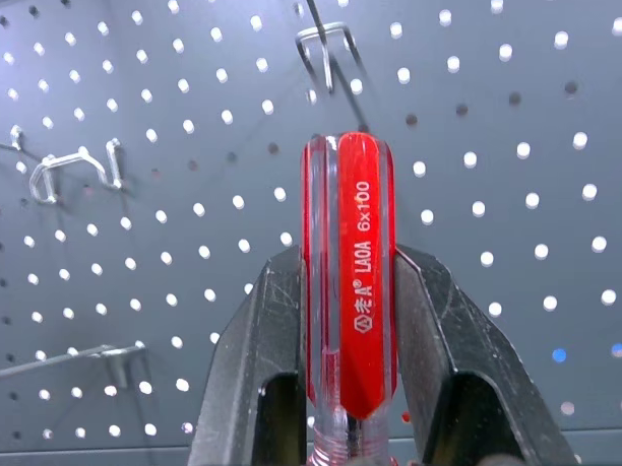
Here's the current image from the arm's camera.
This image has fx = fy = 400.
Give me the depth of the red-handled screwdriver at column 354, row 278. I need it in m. around 0.088 m
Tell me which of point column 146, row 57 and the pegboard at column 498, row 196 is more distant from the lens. point column 146, row 57
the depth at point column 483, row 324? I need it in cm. around 7.0 cm
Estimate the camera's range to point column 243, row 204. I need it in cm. around 21.7 cm
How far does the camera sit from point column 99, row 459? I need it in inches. around 9.3 in
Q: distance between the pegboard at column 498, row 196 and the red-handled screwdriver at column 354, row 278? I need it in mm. around 130 mm
